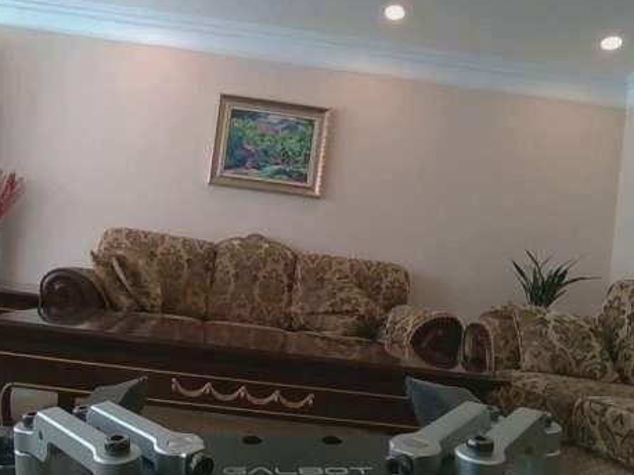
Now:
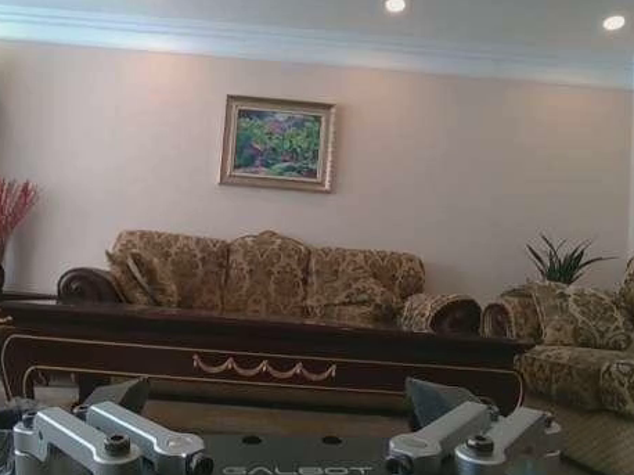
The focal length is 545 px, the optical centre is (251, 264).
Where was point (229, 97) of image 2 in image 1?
[222, 96]
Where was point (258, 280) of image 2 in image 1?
[243, 284]
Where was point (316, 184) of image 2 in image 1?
[306, 189]
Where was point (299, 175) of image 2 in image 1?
[290, 178]
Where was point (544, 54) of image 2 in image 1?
[541, 69]
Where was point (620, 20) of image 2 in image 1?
[618, 41]
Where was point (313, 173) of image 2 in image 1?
[304, 178]
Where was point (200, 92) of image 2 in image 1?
[193, 89]
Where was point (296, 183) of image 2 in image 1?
[287, 187]
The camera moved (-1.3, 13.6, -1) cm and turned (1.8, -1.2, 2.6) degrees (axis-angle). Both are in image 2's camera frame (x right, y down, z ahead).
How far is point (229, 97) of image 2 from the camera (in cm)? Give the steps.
In image 1: (222, 96)
Lens distortion: small
Corrected for the turn = (222, 96) rotated by (-1.8, 1.2, -2.6) degrees = (227, 116)
Disparity in y = 116 - 97 = 19 px
Pixels from centre = 116 - 264 = -148 px
Depth = (focal length * move down - pixels from centre * move ahead) / disparity = (545 * 13.6 - (-148) * (-1)) / 19 = (7412 - 148) / 19 = 7264 / 19 = 382.3 cm
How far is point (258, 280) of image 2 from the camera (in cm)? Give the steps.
In image 1: (243, 284)
Lens distortion: small
Corrected for the turn = (243, 284) rotated by (-1.8, 1.2, -2.6) degrees = (256, 301)
Disparity in y = 301 - 280 = 21 px
Pixels from centre = 301 - 264 = 37 px
Depth = (focal length * move down - pixels from centre * move ahead) / disparity = (545 * 13.6 - 37 * (-1)) / 21 = (7412 - (-37)) / 21 = 7449 / 21 = 354.7 cm
